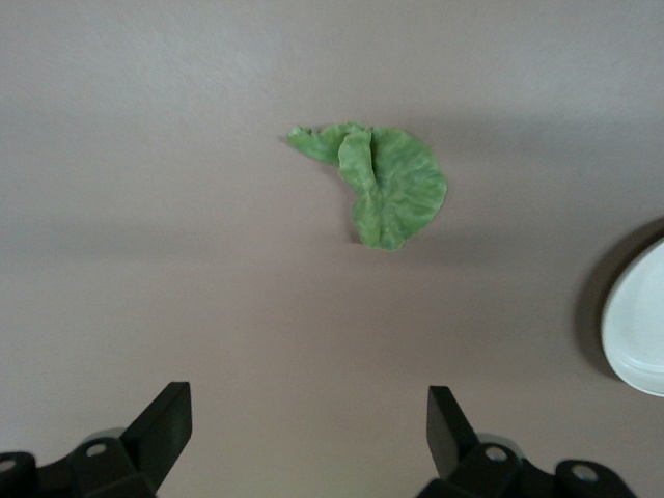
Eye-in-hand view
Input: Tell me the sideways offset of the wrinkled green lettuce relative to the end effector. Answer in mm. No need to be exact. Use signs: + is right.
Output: +61
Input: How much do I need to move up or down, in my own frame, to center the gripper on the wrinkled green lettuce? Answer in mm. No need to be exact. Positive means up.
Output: +115
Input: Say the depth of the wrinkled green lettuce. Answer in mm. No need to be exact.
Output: 356
